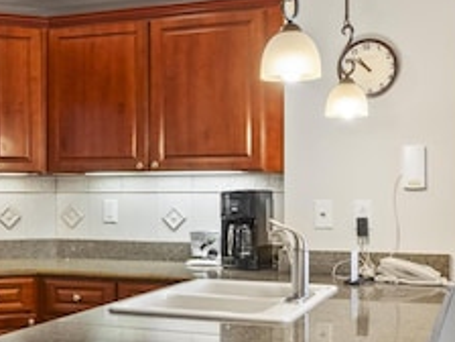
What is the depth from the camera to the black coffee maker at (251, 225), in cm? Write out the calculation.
Edges: (248, 189), (248, 270)
Real span across the view ≈ 36.7 cm
Apparent span = 270 − 189 = 81 px
Focal length ≈ 750 px
Depth = focal length × real span ÷ apparent span = 750 × 36.7 ÷ 81 = 339.8 cm
